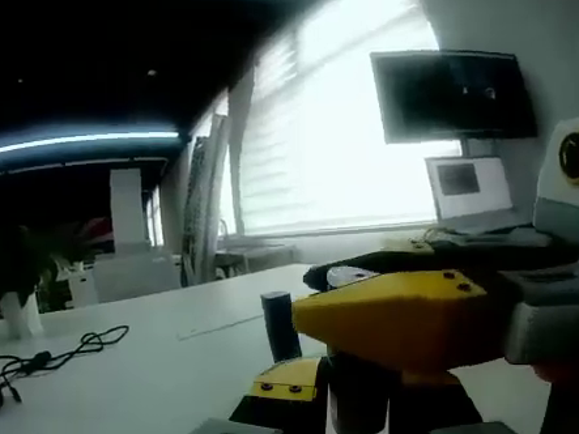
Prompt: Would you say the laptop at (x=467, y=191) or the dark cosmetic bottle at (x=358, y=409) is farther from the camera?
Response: It would be the laptop.

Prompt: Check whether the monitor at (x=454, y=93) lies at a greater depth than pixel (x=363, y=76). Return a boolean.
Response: False

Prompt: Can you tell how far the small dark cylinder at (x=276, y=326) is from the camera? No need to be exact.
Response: About 1 foot from the camera.

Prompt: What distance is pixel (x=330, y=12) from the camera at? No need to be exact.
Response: 5 feet.

